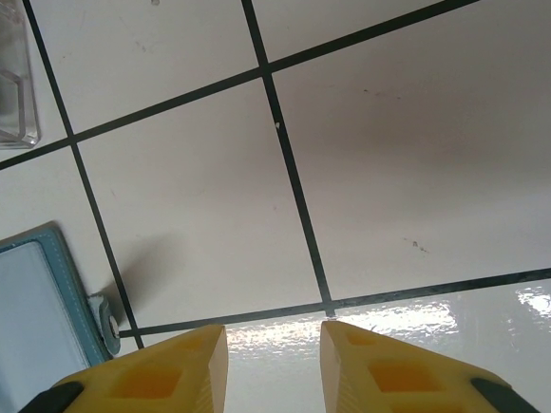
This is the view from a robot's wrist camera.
What depth would a depth sensor at the camera report for the spot at pixel (451, 58)? 5.2 in
Quick one: the spot at pixel (0, 121) or the spot at pixel (484, 396), which is farther out from the camera? The spot at pixel (0, 121)
Identify the one closer to the camera: the spot at pixel (546, 128) or the spot at pixel (407, 353). The spot at pixel (407, 353)
If I'm looking through this camera, how far away is the spot at pixel (525, 130)? 5.1 in
Estimate the distance between the camera and the spot at pixel (270, 68). 5.8 in
What is the true 3D distance from the spot at pixel (407, 353) to the spot at pixel (546, 128)? 4.0 in
